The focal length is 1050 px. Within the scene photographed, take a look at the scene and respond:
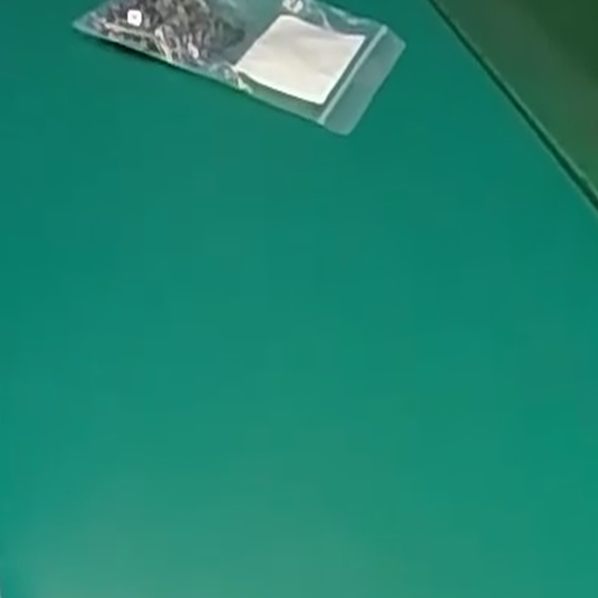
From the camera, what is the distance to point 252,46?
548mm

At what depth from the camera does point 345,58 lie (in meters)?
0.555

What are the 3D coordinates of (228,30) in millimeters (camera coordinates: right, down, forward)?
(-37, -141, 566)

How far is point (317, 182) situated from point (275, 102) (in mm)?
46

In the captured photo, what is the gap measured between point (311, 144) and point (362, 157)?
27 millimetres

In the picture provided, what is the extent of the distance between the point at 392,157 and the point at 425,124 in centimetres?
2.5

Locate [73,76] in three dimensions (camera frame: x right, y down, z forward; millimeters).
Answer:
(-121, -119, 572)

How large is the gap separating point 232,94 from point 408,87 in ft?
0.312

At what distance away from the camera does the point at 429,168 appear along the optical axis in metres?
0.550

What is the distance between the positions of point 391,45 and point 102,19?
0.501ft

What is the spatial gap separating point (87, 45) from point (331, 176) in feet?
0.475

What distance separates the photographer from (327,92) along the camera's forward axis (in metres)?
0.541

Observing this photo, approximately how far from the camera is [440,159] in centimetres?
54.2

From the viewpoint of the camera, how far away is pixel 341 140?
1.749 feet

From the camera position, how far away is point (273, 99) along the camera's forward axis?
53.6 centimetres

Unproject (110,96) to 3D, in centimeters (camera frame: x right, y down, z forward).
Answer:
(-10.1, -10.8, 56.7)

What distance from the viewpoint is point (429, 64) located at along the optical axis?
1.870 ft

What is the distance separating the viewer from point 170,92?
1.785 feet
